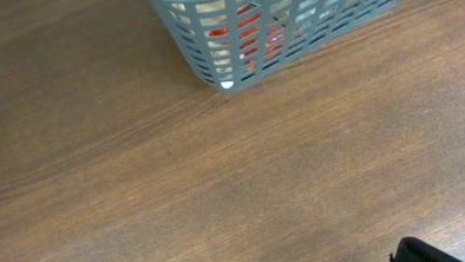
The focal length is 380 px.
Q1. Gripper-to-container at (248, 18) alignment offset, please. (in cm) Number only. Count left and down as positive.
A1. (-4, 0)

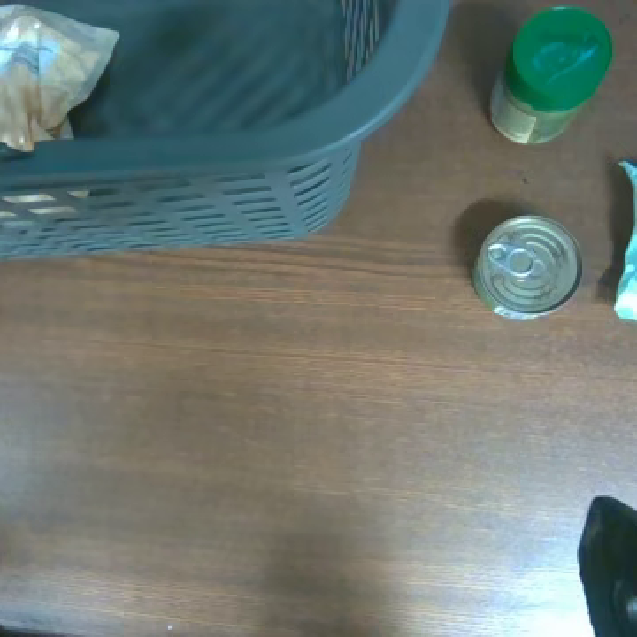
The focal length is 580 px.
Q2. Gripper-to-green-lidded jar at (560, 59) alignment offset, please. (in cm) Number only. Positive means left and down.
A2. (-18, -7)

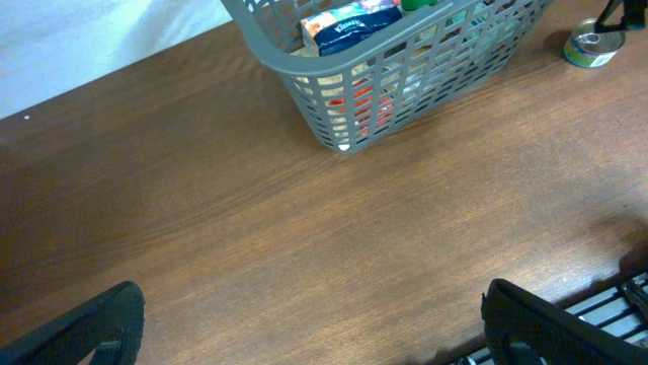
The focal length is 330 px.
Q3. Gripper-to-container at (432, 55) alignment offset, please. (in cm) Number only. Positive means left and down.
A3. (-12, -4)

